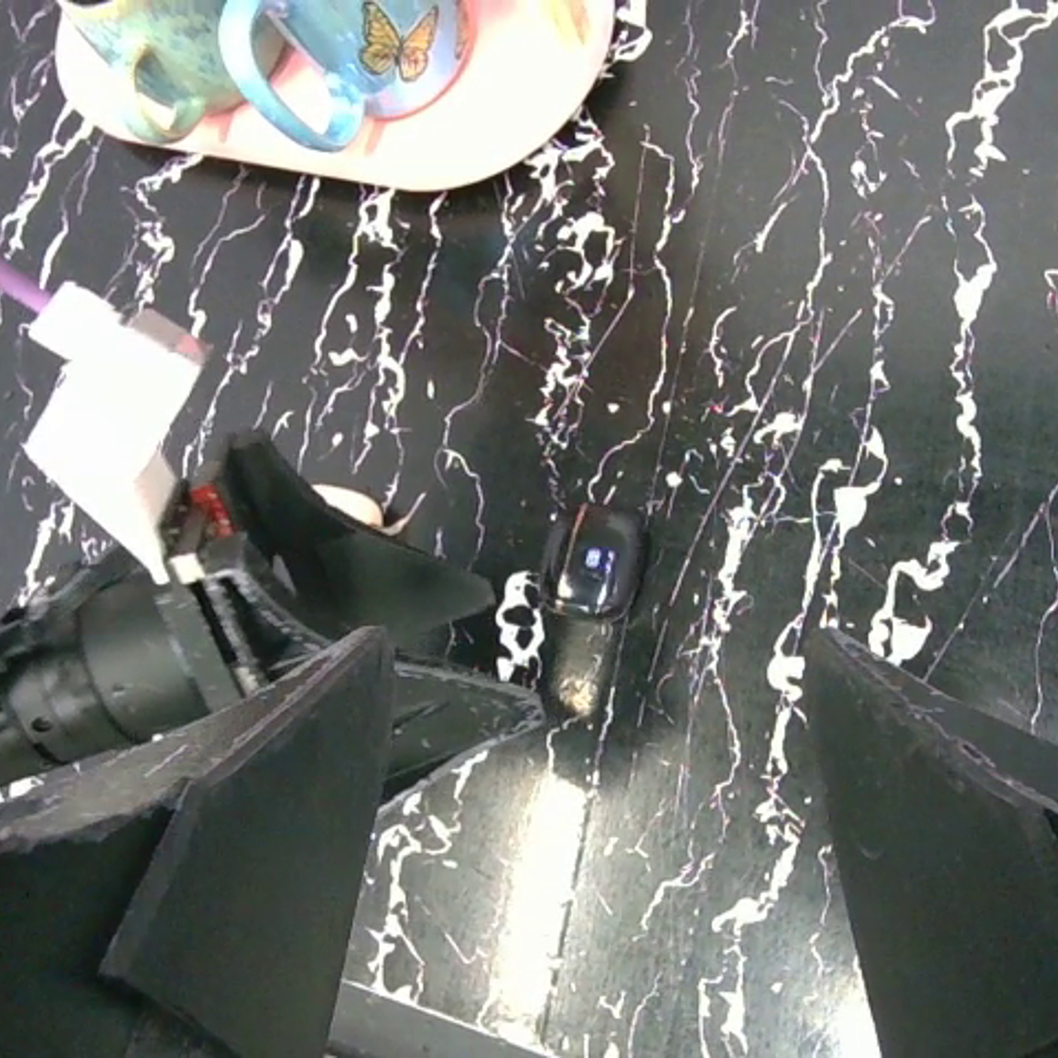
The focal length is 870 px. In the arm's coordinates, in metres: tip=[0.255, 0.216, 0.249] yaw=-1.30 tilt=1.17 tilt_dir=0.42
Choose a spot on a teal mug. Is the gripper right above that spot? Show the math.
Teal mug: pixel (389, 56)
Where the gripper would land: (786, 724)
Offset right in the picture ≈ -0.159 m
Offset up in the picture ≈ 0.317 m
Picture right, in the arm's axes = (cos(yaw), sin(yaw)) = (cos(-1.30), sin(-1.30)) = (0.267, -0.964)
Picture up, in the arm's axes = (-sin(yaw), cos(yaw)) = (0.964, 0.267)
Move = offset right · picture right + offset up · picture up = -0.159 · (0.267, -0.964) + 0.317 · (0.964, 0.267) = (0.263, 0.238) m
New position = tip + move = (0.255, 0.216) + (0.263, 0.238) = (0.518, 0.454) m
Distance to move = √(0.263² + 0.238²) = 0.355 m
Lined up (within 0.02 m)? 0.355 ≥ 0.02, so no
